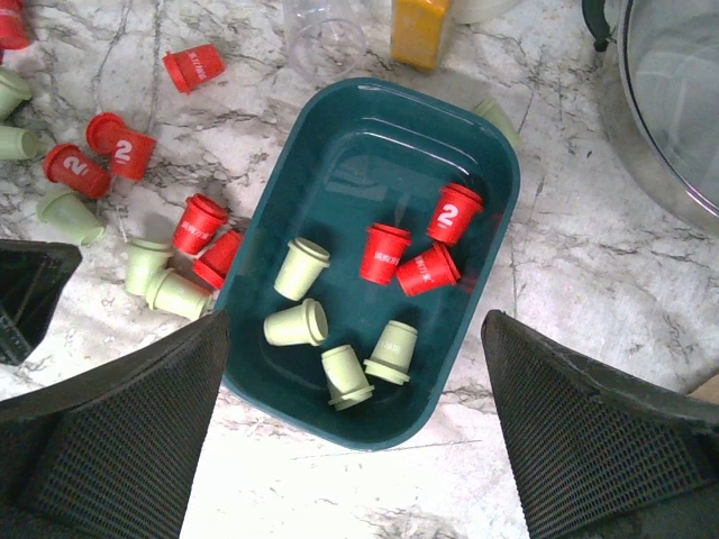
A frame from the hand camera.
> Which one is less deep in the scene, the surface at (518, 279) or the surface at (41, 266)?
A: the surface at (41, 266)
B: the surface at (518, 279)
A: the surface at (41, 266)
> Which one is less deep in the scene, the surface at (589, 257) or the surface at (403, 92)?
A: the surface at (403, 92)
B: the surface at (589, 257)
A: the surface at (403, 92)
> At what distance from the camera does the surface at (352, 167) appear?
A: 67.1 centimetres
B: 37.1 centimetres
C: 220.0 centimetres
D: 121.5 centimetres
B: 37.1 centimetres
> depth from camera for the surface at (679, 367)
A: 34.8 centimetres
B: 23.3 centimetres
A: 34.8 centimetres
